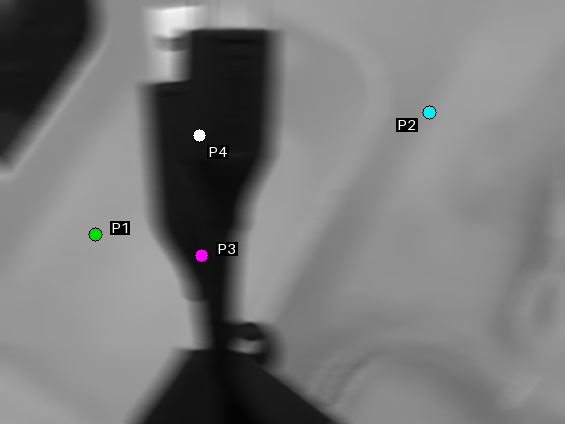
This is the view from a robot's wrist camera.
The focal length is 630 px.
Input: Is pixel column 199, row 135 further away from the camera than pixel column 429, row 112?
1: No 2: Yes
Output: 1
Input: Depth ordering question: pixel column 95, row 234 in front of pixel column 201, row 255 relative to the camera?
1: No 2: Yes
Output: 1
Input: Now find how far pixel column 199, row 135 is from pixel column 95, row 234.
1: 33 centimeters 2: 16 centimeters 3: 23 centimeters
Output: 3
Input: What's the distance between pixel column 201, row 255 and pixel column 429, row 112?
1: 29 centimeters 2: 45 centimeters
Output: 1
